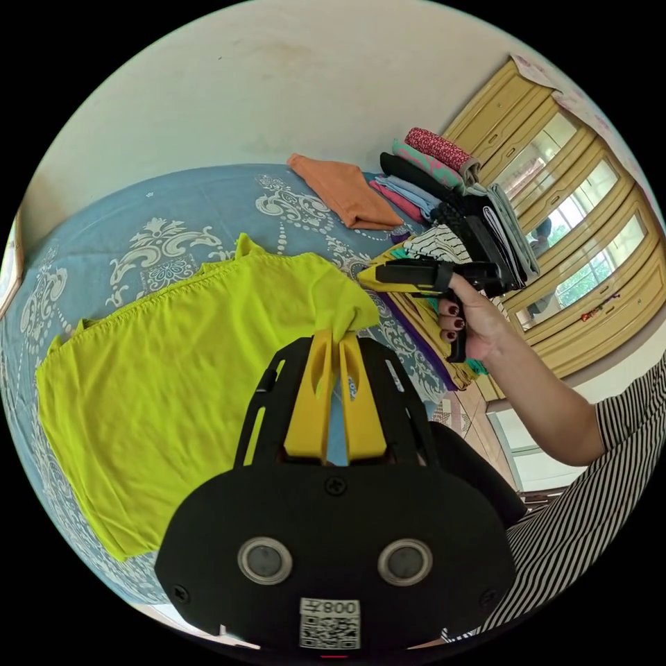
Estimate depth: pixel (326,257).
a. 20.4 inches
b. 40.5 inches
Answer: a. 20.4 inches
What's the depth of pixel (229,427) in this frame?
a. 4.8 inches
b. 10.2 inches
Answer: b. 10.2 inches
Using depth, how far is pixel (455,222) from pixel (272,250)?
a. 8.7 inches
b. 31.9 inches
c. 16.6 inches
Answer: b. 31.9 inches
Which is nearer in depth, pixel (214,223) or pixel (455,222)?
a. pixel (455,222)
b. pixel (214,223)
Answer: b. pixel (214,223)
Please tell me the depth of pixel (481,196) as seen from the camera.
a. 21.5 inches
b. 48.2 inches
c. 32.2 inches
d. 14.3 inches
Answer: a. 21.5 inches
